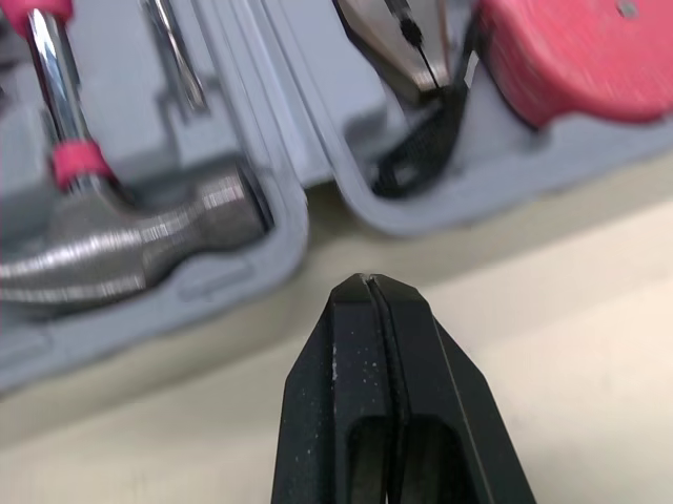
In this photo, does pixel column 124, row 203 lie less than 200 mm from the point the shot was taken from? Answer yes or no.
Yes.
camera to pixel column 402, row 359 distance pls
6.3 cm.
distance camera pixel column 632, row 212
10.4 cm.
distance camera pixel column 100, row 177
9.6 cm.
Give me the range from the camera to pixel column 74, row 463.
9.3 cm.
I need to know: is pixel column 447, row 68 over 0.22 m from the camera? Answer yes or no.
No.
